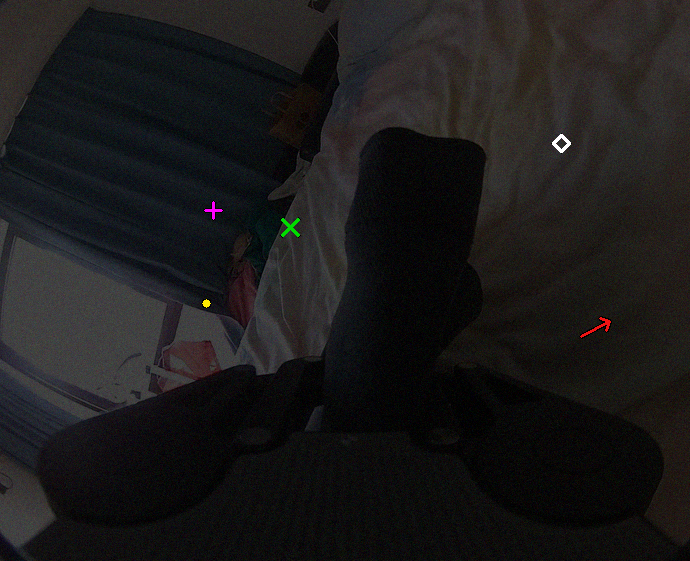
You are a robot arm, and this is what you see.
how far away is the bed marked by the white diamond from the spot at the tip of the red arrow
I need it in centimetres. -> The distance is about 11.7 cm.
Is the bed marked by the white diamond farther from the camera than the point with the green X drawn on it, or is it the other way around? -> The point with the green X drawn on it, it's more distant.
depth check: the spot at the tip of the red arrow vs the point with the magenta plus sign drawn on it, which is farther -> The point with the magenta plus sign drawn on it lies farther out.
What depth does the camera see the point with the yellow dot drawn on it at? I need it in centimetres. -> About 135.3 cm.
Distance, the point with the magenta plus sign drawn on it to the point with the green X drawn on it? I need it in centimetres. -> Roughly 110.1 cm in a straight line.
